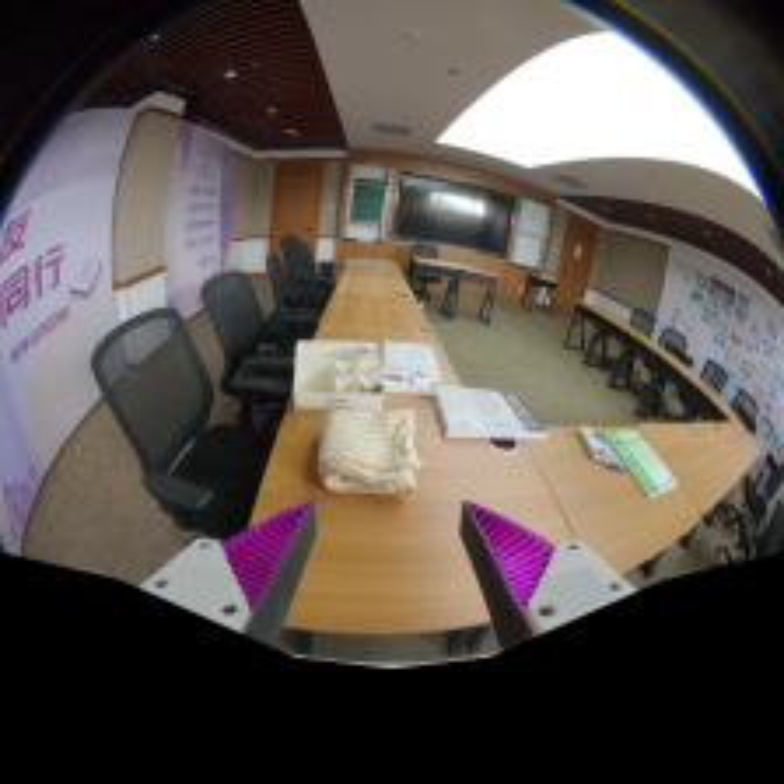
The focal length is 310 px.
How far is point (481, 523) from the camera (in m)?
0.12
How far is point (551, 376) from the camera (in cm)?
301.0
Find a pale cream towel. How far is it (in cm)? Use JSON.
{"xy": [362, 449], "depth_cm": 54.5}
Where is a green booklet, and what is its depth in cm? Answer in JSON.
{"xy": [638, 456], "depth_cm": 68.5}
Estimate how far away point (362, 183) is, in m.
4.55
